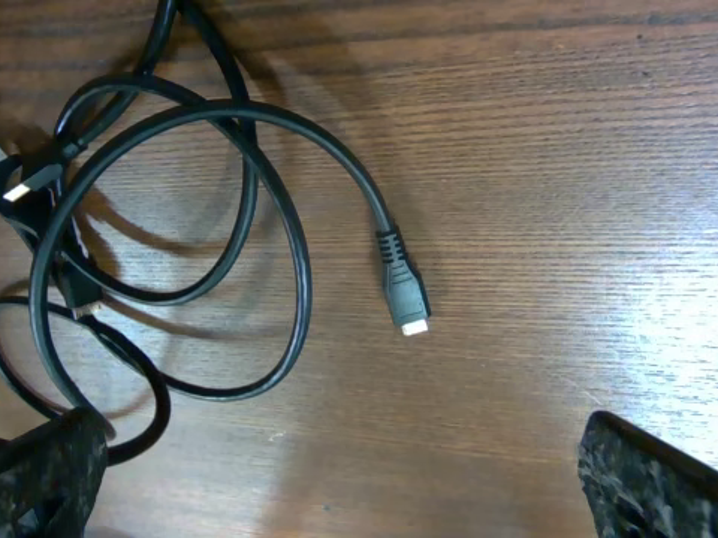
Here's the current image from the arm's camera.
Question: Tell me the distance from the viewpoint to the plug seen at (401, 293).
1. 39 mm 2. 84 mm 3. 390 mm 4. 181 mm
Answer: 4. 181 mm

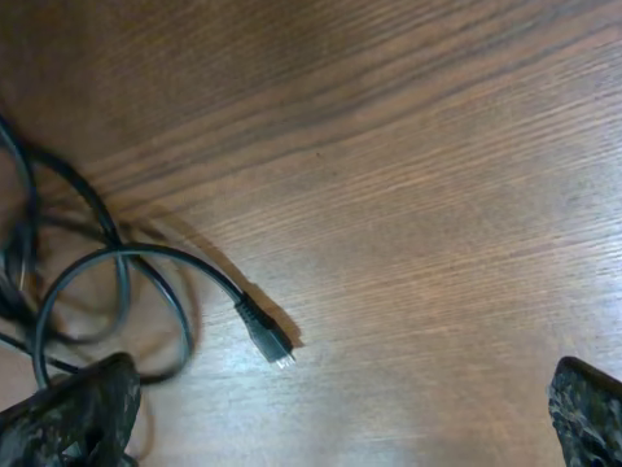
Question: Tell me the distance from the viewpoint to the plug seen at (267, 340).
1. 462 mm 2. 117 mm 3. 233 mm
Answer: 3. 233 mm

